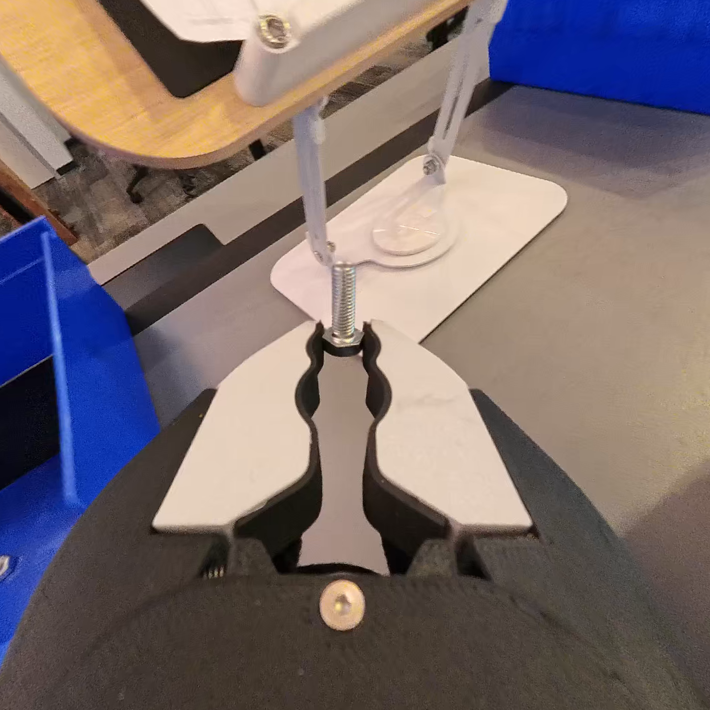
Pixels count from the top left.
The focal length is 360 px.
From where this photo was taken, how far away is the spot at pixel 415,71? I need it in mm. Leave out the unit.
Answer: 517
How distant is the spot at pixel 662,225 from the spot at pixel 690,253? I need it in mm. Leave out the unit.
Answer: 31
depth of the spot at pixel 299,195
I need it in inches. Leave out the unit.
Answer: 16.0
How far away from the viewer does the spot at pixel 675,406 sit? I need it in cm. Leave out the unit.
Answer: 19.3
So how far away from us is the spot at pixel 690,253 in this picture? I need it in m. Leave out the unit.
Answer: 0.243
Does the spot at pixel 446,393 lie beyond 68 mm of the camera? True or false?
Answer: True
